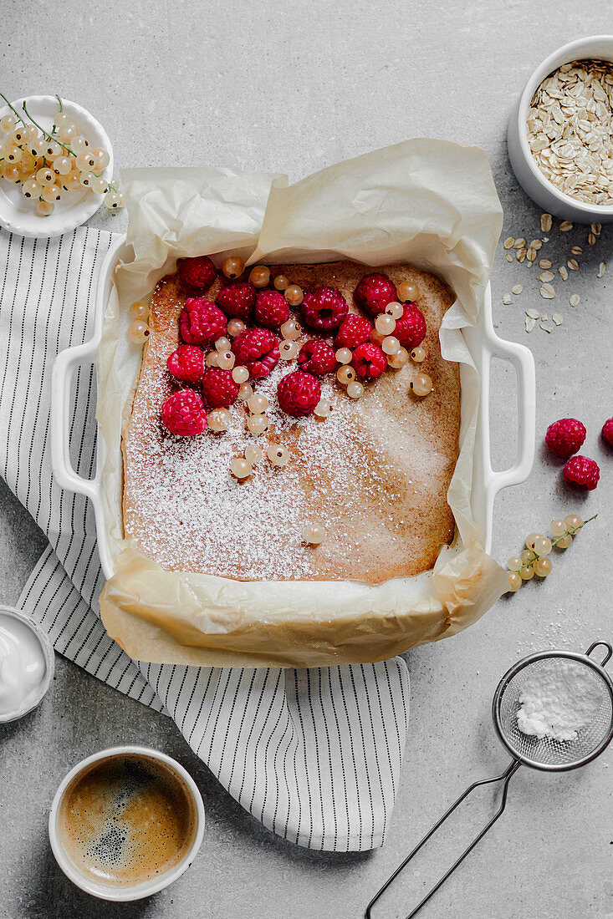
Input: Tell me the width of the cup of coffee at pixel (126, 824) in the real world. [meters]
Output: I'd say 0.081 m.
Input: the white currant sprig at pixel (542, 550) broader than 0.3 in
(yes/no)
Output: Yes.
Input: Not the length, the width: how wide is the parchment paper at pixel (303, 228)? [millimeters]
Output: 187 mm wide.
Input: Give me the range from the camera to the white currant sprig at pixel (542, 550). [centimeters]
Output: Close to 64.4 cm.
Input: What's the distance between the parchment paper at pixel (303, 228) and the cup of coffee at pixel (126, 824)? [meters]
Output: About 0.320 m.
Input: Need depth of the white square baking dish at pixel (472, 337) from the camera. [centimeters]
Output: Depth: 60.6 cm.
